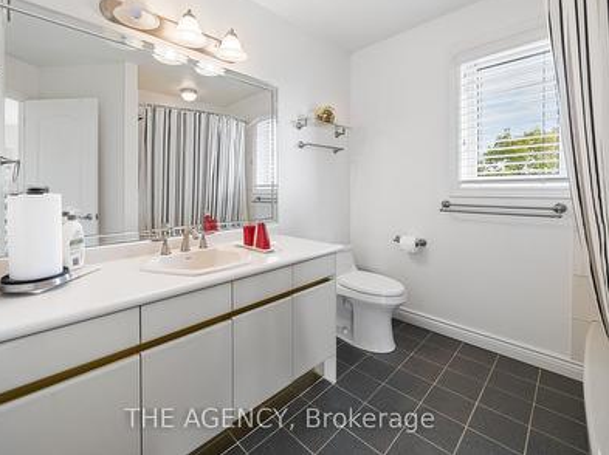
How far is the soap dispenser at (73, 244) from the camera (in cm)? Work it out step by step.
Edges: (71, 212), (72, 270)
Physical size ≈ 22.7 cm
Apparent size = √((72 - 71)² + (270 - 212)²) = 58 px
Focal length ≈ 290 px
Distance = focal length × physical size / apparent size = 290 × 22.7 / 58 = 113.5 cm
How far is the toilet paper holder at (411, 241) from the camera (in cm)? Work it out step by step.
Edges: (392, 239), (427, 244)
Physical size ≈ 26.7 cm
Apparent size = √((427 - 392)² + (244 - 239)²) = 35 px
Distance = focal length × physical size / apparent size = 290 × 26.7 / 35 = 221.2 cm
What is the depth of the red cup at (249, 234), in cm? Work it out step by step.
Edges: (250, 223), (247, 247)
Physical size ≈ 13.9 cm
Apparent size = √((250 - 247)² + (247 - 223)²) = 24 px
Distance = focal length × physical size / apparent size = 290 × 13.9 / 24 = 168.0 cm
